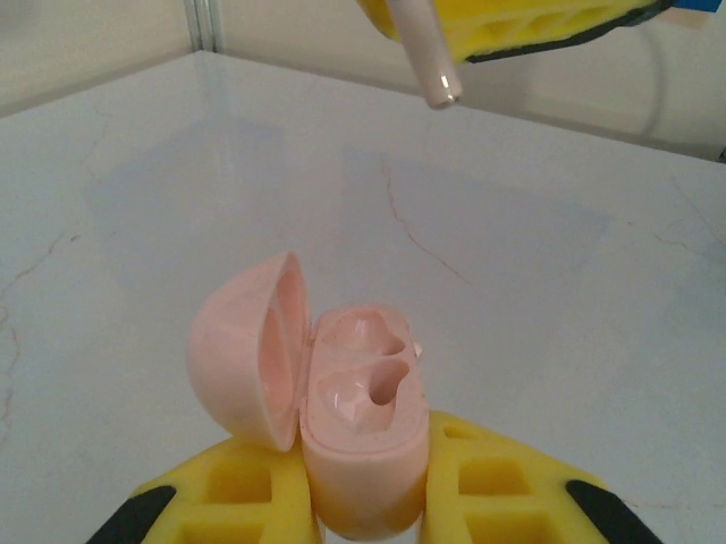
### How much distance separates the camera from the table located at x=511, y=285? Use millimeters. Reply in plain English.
From the viewpoint of this photo, the table located at x=511, y=285 is 301 millimeters away.

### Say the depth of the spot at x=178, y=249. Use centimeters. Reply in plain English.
From where the picture was taken, the spot at x=178, y=249 is about 30.8 centimeters away.

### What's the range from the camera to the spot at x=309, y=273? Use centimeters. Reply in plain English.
From the lens, the spot at x=309, y=273 is about 29.8 centimeters away.

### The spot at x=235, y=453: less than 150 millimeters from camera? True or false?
True.

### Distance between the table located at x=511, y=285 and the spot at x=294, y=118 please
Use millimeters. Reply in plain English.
The straight-line distance between the table located at x=511, y=285 and the spot at x=294, y=118 is 313 millimeters.

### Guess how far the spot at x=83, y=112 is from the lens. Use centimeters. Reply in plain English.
The spot at x=83, y=112 appears at a camera distance of 46.7 centimeters.

